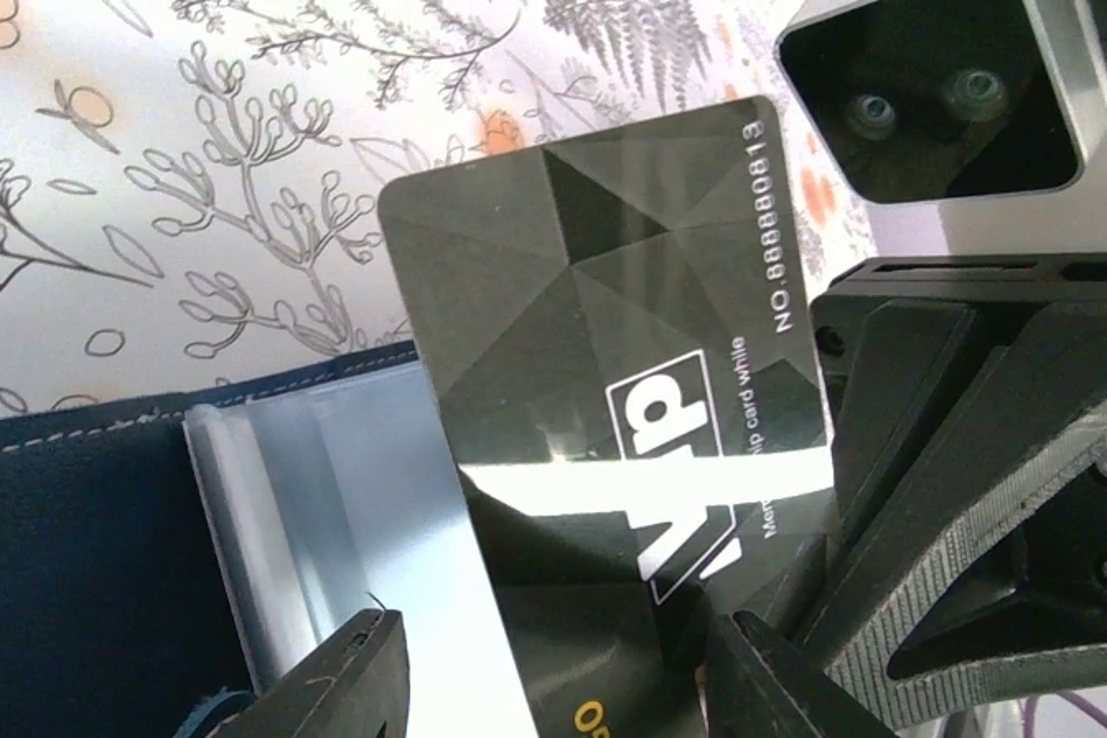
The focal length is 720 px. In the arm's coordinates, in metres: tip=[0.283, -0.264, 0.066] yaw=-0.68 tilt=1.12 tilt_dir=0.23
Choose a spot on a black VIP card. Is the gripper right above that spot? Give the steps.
Black VIP card: pixel (597, 247)
Where the gripper would land: (558, 651)
Gap right in the picture: about -0.023 m (measured parallel to the ground, though from here the point appears right of the landing spot)
Gap up in the picture: about 0.042 m
Picture right, in the arm's axes = (cos(yaw), sin(yaw)) = (cos(-0.68), sin(-0.68)) = (0.778, -0.629)
Picture up, in the arm's axes = (-sin(yaw), cos(yaw)) = (0.629, 0.778)
Move = gap right * picture right + gap up * picture up = -0.023 * (0.778, -0.629) + 0.042 * (0.629, 0.778) = (0.009, 0.047) m
Goal = tip + move = (0.283, -0.264) + (0.009, 0.047) = (0.292, -0.217) m
Distance to move = sqrt(0.009^2 + 0.047^2) = 0.048 m
Lined up (within 0.02 m)? 0.048 >= 0.02, so no
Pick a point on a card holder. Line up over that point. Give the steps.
Card holder: pixel (40, 626)
Where the gripper would land: (558, 651)
Gap right in the picture: about -0.044 m
Gap up in the picture: about 0.003 m
Picture right, in the arm's axes = (cos(yaw), sin(yaw)) = (cos(-0.68), sin(-0.68)) = (0.778, -0.629)
Picture up, in the arm's axes = (-sin(yaw), cos(yaw)) = (0.629, 0.778)
Move = gap right * picture right + gap up * picture up = -0.044 * (0.778, -0.629) + 0.003 * (0.629, 0.778) = (-0.032, 0.030) m
Goal = tip + move = (0.283, -0.264) + (-0.032, 0.030) = (0.251, -0.234) m
Distance to move = sqrt((-0.032)^2 + 0.030^2) = 0.044 m
Already lined up (within 0.02 m)? 0.044 >= 0.02, so no
